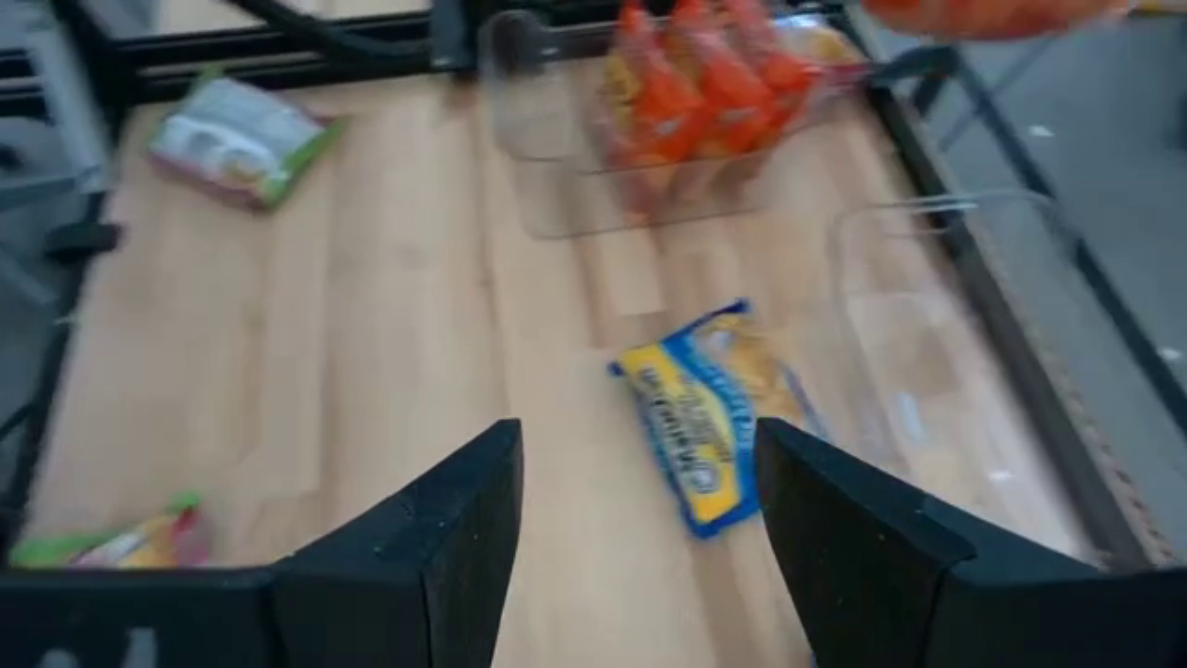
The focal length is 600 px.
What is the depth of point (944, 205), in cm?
53.2
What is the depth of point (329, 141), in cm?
56.9
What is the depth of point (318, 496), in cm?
42.1
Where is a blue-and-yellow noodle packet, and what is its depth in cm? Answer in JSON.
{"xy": [707, 377], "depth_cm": 42.4}
